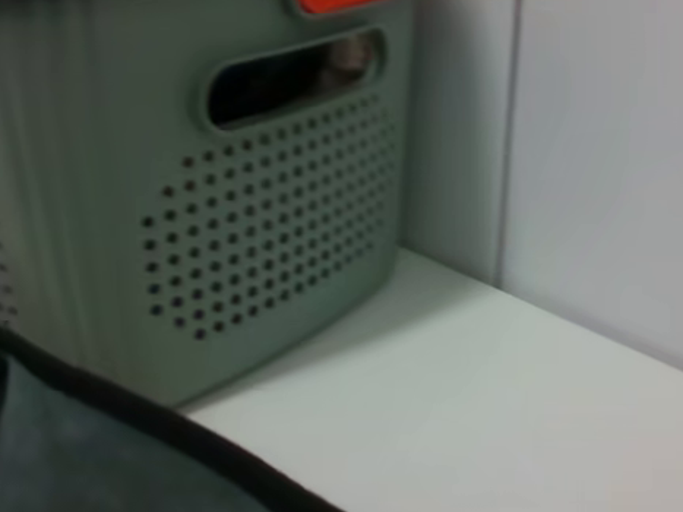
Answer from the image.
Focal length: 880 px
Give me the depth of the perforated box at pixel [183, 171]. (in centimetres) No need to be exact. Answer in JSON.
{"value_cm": 44}

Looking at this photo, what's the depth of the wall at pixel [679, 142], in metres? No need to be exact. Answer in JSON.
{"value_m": 0.47}

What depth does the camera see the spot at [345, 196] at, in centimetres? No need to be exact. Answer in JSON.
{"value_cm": 54}

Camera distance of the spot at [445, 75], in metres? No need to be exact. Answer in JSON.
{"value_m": 0.58}

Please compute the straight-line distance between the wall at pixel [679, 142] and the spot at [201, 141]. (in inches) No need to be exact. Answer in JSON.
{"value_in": 10}

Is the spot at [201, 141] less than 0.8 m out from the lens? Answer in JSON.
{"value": true}

